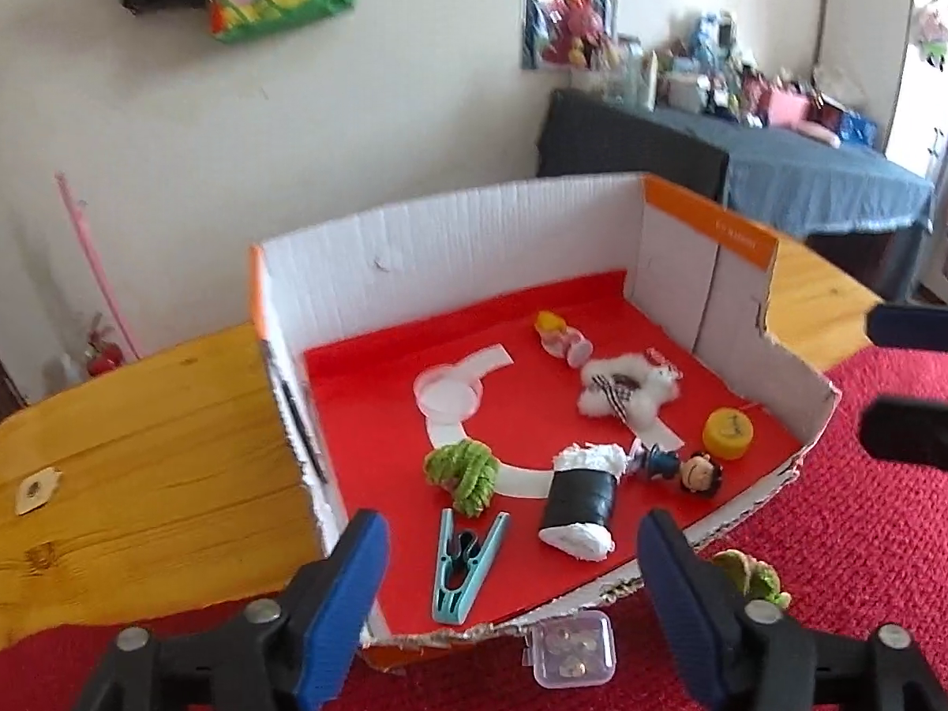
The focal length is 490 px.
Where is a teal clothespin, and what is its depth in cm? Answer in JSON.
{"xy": [468, 572], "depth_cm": 20.1}
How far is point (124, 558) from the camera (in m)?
0.207
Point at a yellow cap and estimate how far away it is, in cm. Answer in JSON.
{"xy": [728, 434], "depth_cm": 25.8}
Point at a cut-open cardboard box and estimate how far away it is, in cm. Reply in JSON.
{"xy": [432, 256], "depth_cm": 30.2}
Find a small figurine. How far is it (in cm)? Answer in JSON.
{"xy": [677, 469], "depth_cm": 24.3}
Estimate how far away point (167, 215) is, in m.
0.948
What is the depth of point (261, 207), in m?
1.064
